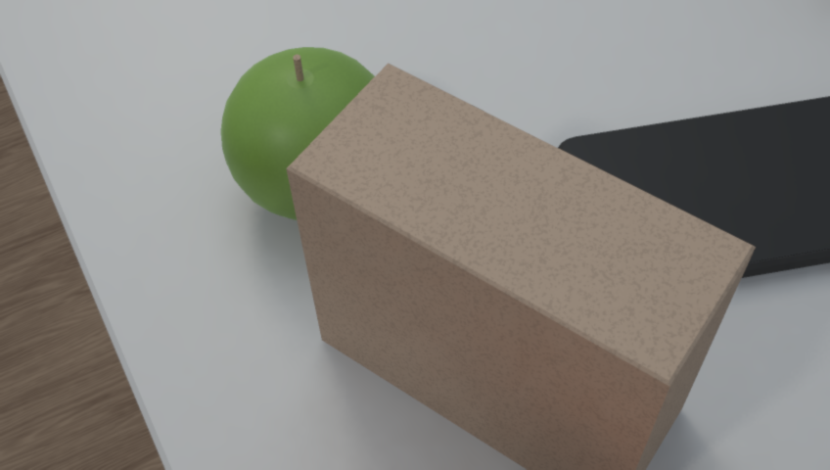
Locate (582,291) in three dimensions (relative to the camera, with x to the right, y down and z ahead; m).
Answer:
(0.041, 0.014, 0.247)

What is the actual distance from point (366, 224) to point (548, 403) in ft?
0.230

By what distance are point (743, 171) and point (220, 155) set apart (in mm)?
198

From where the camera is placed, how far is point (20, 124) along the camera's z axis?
165.7cm

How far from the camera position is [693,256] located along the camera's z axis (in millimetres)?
252

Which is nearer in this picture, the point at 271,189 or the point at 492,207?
the point at 492,207

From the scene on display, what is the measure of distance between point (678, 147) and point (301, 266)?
14.7cm

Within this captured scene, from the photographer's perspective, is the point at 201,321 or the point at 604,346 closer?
the point at 604,346

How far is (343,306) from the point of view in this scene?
0.317 meters

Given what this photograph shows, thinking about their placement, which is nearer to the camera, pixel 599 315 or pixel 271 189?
pixel 599 315

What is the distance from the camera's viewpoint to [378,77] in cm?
28.8

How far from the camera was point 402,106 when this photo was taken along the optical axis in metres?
0.282

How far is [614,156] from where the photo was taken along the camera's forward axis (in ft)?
1.255

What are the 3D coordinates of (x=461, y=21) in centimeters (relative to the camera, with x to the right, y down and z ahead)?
(2.0, -9.1, 43.6)

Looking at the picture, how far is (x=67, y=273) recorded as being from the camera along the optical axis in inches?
58.77

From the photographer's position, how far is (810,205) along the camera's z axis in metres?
0.368

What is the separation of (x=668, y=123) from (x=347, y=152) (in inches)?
6.52
